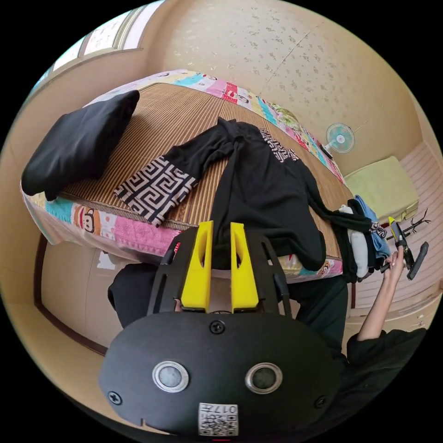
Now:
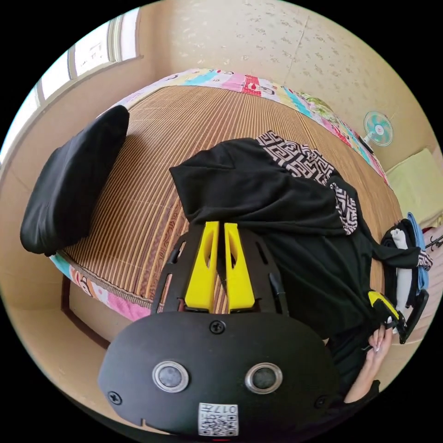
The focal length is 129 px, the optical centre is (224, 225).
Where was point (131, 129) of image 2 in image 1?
[135, 112]
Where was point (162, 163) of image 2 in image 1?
[163, 140]
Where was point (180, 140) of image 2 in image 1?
[176, 128]
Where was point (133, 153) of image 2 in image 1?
[138, 130]
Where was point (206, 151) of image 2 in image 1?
[194, 137]
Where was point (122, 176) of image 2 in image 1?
[130, 143]
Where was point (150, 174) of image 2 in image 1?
[154, 145]
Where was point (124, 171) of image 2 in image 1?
[133, 141]
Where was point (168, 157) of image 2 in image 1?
[168, 137]
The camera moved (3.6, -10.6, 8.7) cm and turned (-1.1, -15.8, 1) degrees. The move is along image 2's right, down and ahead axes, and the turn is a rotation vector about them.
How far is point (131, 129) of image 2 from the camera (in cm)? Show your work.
Same point in image 1: (135, 112)
Lens distortion: too large to triangulate
Depth by eye ≈ 24.6 cm
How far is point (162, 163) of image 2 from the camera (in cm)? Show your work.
Same point in image 1: (163, 140)
Lens distortion: too large to triangulate
Depth by eye ≈ 21.2 cm
